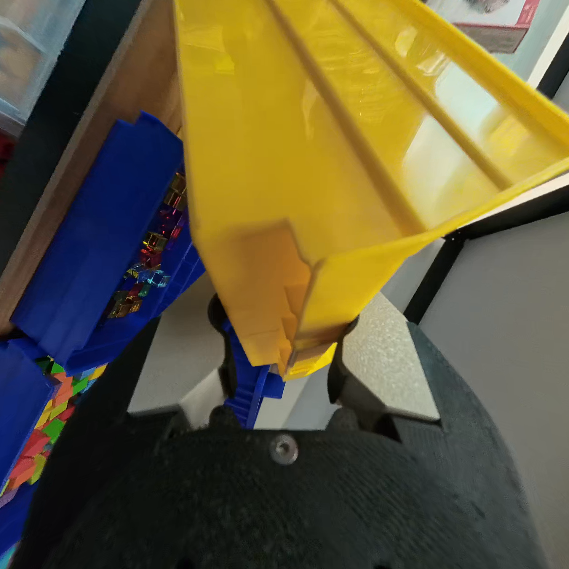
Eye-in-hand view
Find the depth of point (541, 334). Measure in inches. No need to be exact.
Point (541, 334) sits about 15 inches away.
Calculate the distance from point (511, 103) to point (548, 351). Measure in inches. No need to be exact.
approx 19 inches
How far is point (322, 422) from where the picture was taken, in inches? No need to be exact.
33 inches or so.
